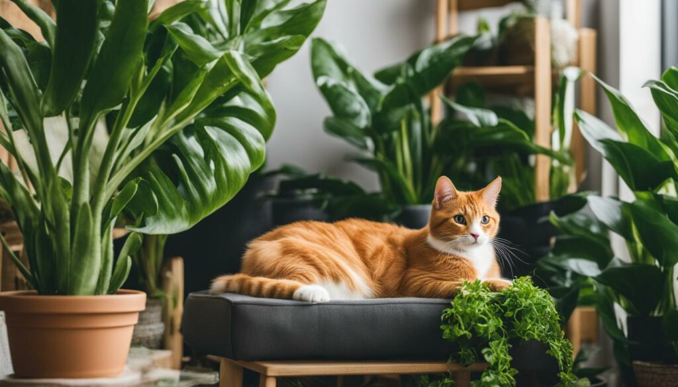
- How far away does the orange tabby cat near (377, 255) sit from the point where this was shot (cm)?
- 179.5 centimetres
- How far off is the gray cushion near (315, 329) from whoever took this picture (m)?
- 1.615 metres
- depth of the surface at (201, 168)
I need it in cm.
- 171.1 centimetres
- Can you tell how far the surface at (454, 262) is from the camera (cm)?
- 174.7 centimetres
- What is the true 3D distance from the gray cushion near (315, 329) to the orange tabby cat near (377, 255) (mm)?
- 233 millimetres
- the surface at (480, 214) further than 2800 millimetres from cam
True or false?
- false
